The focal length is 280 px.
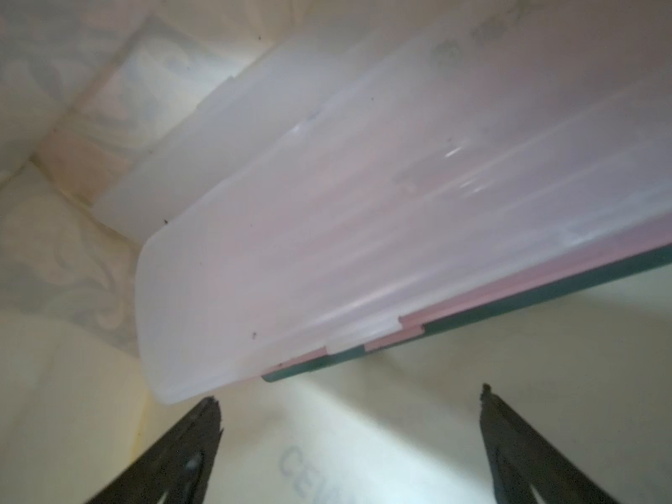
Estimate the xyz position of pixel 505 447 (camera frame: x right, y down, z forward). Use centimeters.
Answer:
(4.9, 5.2, 7.9)

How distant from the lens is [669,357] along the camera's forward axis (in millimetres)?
95

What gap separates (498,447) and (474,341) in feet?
0.16

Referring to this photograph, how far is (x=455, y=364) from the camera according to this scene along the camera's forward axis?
0.420 feet

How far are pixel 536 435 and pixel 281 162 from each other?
0.445 feet

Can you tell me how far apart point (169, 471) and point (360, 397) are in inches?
3.67

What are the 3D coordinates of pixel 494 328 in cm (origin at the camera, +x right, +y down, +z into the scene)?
(7.1, 3.2, 12.3)

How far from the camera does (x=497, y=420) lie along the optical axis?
0.08 meters

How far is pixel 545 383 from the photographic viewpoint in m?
0.11

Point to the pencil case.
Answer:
(389,208)

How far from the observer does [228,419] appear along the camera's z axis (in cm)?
18.2

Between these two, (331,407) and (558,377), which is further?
(331,407)

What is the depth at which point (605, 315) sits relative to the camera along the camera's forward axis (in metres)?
0.10

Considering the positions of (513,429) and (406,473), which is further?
(406,473)

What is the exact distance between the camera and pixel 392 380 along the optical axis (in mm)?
140

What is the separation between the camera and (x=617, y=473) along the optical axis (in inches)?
3.80

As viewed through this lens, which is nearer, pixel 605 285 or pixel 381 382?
pixel 605 285

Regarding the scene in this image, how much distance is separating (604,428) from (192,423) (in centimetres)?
14.2
